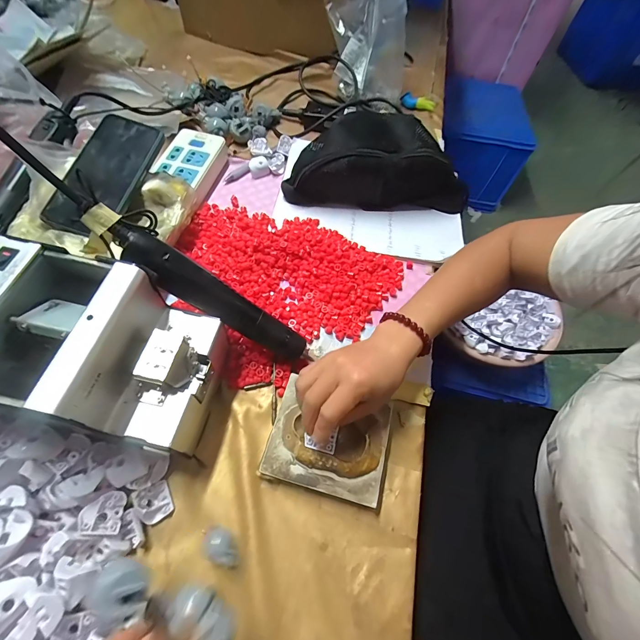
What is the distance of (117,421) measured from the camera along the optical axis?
274 millimetres

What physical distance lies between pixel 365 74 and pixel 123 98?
0.485m

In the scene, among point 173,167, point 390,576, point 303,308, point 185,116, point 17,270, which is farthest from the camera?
point 185,116

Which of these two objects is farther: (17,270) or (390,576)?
(390,576)

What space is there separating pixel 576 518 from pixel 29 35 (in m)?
1.311

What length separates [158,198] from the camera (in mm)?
428

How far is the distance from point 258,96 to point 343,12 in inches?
10.68

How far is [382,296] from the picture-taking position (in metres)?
0.447

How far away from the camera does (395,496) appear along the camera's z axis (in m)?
0.337

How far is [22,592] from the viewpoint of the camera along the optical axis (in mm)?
246

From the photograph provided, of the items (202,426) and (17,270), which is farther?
(202,426)

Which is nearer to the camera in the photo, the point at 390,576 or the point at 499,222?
the point at 390,576

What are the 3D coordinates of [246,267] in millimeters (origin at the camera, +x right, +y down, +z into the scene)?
(-98, -69, 434)

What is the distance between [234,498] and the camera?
31.7 centimetres

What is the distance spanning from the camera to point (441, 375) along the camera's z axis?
857 mm

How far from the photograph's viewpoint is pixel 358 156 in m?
0.472

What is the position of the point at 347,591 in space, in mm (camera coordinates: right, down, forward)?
(25, 245, 296)

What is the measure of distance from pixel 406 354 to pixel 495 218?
198.3 centimetres

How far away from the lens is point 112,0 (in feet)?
3.307

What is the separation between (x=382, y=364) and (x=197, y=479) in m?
0.214

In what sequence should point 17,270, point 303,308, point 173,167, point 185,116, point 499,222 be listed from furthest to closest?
point 499,222, point 185,116, point 173,167, point 303,308, point 17,270

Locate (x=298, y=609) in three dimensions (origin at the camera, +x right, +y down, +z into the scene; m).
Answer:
(-0.018, 0.252, 0.285)

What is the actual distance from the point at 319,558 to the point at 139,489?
0.178m
